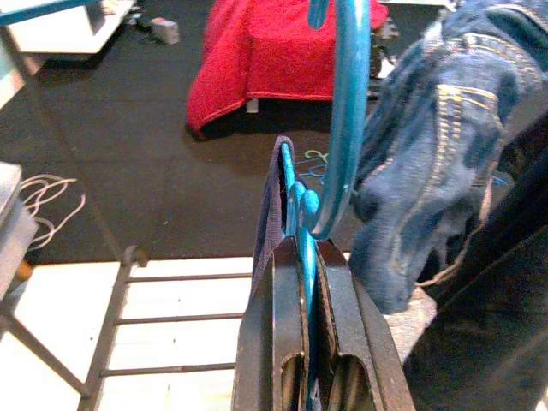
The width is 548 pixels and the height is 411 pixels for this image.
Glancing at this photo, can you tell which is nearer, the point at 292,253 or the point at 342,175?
the point at 342,175

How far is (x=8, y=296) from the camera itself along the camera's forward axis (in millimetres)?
913

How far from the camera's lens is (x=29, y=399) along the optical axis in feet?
2.526

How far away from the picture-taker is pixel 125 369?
745 millimetres

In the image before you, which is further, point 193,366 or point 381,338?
point 193,366

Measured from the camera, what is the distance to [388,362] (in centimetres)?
6.6

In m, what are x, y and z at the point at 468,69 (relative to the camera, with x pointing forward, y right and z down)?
(0.209, 0.117, -0.082)

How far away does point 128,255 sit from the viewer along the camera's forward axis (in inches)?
34.33

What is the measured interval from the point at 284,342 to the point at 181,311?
938 mm

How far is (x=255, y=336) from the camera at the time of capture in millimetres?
68

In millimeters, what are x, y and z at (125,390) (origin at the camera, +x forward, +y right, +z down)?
(796, -354, 434)

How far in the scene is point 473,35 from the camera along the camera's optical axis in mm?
220

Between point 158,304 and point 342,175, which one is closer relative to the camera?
point 342,175

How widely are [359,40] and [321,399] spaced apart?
0.226 feet

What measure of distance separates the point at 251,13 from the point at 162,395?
4.035 ft

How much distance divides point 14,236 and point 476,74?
3.194 ft

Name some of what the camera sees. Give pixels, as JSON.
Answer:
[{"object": "blue hanger", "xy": [342, 120]}]

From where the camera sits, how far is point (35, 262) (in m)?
0.987
